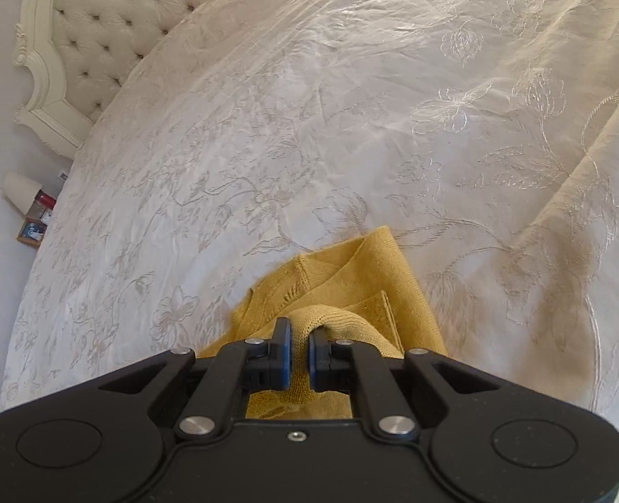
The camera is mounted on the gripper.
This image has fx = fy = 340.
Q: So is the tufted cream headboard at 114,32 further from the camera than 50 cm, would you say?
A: Yes.
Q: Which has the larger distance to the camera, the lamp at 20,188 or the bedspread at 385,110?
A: lamp
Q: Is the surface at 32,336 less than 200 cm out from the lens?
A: Yes.
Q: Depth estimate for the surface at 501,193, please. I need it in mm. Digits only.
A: 183
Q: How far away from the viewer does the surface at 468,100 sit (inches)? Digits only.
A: 8.9
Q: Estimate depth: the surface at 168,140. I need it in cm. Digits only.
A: 62.7
